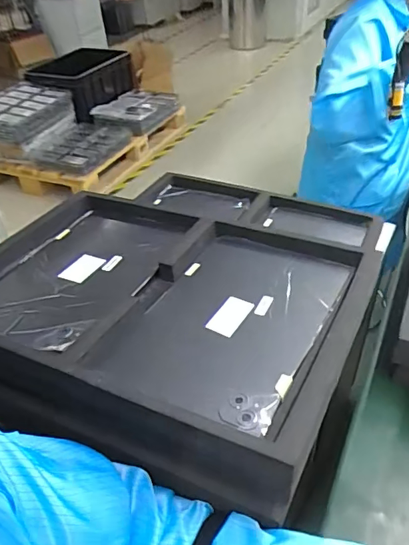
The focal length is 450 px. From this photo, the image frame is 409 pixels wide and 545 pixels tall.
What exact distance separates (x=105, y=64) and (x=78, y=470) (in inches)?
96.77

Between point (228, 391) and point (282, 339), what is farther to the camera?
point (282, 339)

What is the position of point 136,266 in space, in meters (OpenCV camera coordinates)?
(-0.079, -0.006, 0.531)

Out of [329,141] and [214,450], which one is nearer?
[214,450]

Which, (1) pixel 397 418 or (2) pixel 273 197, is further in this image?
(2) pixel 273 197

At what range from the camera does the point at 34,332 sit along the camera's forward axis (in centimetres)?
44.6

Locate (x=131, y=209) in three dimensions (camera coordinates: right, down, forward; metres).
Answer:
(-0.100, -0.084, 0.634)

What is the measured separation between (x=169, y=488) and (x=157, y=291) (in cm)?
21.1

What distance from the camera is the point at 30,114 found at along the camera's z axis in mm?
2134

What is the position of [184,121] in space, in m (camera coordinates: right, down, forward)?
(-0.119, -0.868, 2.757)

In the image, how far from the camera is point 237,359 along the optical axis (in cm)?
41.1

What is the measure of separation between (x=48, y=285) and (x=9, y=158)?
1875 millimetres

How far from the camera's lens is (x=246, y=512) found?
358mm

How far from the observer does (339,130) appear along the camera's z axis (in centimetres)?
114.6

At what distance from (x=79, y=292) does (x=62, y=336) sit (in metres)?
0.07

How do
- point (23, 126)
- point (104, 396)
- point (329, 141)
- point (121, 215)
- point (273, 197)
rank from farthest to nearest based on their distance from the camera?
1. point (23, 126)
2. point (329, 141)
3. point (273, 197)
4. point (121, 215)
5. point (104, 396)

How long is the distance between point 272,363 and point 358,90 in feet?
2.92

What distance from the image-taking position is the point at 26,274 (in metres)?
0.54

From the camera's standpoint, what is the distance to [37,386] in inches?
17.08

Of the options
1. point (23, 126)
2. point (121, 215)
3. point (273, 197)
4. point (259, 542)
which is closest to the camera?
point (259, 542)

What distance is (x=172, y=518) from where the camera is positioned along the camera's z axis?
1.169 feet

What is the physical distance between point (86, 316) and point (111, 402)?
0.12 metres

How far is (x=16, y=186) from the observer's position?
2.30 m
